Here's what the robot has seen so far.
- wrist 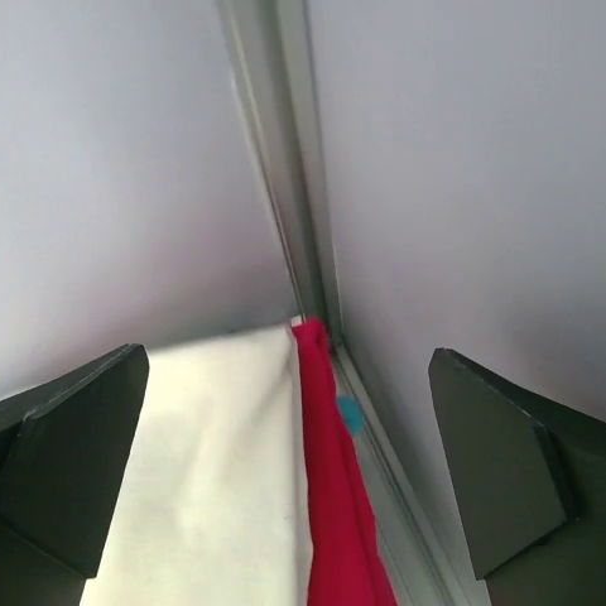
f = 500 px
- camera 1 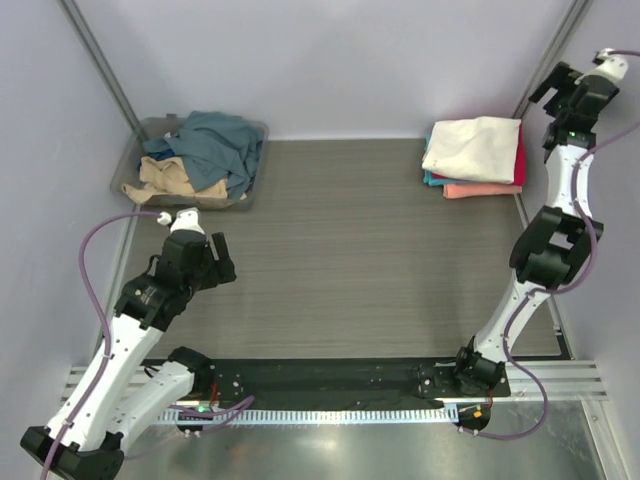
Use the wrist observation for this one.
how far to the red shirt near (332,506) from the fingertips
Approximately 143 mm
